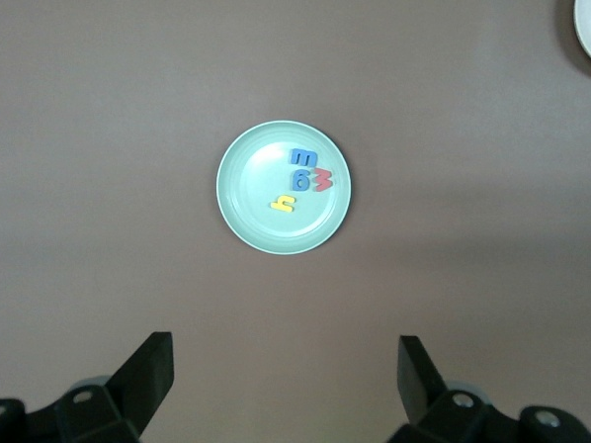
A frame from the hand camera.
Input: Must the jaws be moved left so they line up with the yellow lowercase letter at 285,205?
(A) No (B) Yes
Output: B
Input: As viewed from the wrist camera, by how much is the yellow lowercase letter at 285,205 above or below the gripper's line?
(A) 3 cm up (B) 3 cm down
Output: A
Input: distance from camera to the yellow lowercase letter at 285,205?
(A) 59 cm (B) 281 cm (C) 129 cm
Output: A
